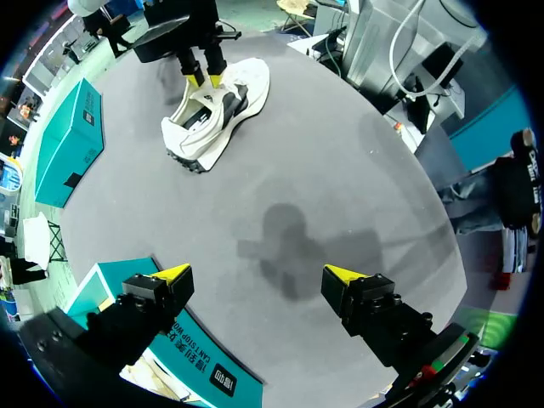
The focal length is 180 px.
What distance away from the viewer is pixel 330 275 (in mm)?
96

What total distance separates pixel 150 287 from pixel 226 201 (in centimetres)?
25.2

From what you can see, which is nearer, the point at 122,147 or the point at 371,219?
the point at 371,219

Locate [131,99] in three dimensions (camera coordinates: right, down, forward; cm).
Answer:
(-42.1, -32.7, 36.9)

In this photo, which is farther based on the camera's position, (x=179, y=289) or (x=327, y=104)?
(x=327, y=104)

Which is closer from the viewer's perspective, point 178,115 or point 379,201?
point 178,115

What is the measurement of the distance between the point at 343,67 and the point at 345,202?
27.47 inches

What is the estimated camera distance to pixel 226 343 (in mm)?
260

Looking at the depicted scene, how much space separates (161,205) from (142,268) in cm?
12.7

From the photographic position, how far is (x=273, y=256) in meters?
0.29

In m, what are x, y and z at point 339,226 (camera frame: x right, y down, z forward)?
(0.129, 0.040, 0.297)

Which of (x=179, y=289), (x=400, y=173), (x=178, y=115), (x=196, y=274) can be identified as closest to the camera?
(x=179, y=289)

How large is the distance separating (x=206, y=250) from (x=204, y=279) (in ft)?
0.17

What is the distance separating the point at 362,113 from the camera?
1.113ft

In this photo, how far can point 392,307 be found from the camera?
54 millimetres

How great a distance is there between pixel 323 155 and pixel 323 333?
340 mm

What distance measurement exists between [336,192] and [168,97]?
46.3 cm

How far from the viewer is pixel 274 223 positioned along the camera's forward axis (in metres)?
0.30

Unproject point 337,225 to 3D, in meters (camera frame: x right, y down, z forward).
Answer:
(0.125, 0.038, 0.297)

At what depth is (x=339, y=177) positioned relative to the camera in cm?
31.2

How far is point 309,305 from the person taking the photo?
0.27m

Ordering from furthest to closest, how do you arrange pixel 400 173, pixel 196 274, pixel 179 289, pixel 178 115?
pixel 400 173, pixel 196 274, pixel 178 115, pixel 179 289

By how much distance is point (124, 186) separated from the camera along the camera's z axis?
1.041ft
